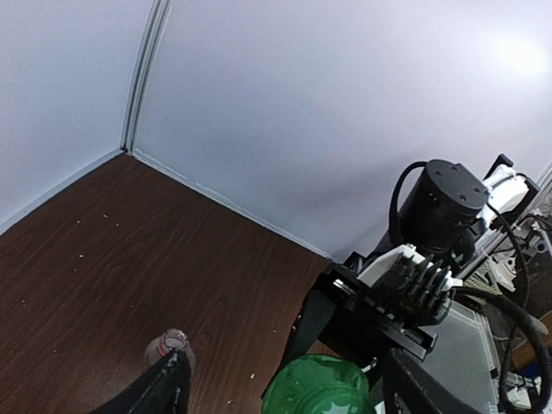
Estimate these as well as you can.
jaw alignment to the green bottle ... Right by 1.3 cm, then down by 2.5 cm
